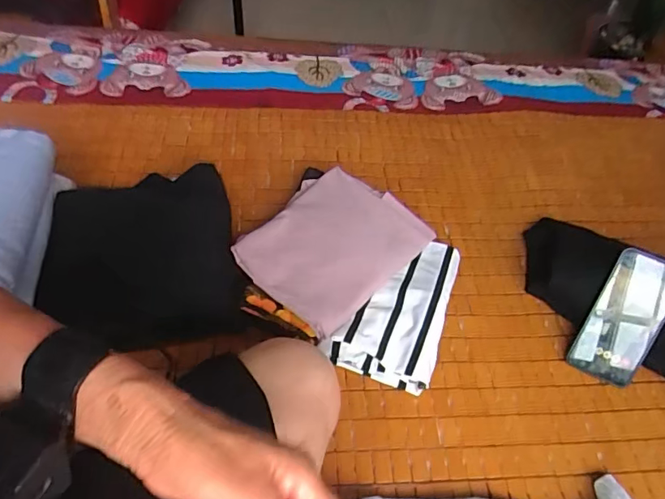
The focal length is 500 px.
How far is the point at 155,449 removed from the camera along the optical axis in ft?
0.857

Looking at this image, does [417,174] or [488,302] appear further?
[417,174]

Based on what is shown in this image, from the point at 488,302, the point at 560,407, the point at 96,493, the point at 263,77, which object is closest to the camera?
the point at 96,493

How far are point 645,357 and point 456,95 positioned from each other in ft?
2.015

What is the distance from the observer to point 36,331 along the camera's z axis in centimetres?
29.0

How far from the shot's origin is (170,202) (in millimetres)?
693

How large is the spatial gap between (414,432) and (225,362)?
0.231 meters

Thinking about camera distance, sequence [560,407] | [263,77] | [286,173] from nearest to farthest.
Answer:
[560,407] → [286,173] → [263,77]

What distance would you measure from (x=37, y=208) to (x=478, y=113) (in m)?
0.781

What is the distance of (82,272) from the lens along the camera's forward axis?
0.630 meters

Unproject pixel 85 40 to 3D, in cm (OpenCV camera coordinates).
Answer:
(-52.1, -44.2, 105.4)

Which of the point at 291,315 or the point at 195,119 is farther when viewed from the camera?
the point at 195,119

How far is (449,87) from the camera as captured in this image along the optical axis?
1.033 m

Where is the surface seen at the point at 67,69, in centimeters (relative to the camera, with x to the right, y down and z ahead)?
(-52.2, -35.6, 98.6)

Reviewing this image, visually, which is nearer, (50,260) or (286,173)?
(50,260)

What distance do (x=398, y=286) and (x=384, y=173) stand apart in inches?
10.40

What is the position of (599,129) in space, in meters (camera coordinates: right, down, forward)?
(0.525, -0.237, 0.982)

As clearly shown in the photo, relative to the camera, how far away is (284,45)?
110.6 cm

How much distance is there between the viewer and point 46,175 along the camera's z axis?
0.643m

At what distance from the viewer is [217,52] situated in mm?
1073

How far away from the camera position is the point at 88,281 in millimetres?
627

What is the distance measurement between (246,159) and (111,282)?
32.6 cm

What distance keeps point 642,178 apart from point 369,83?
0.542 m
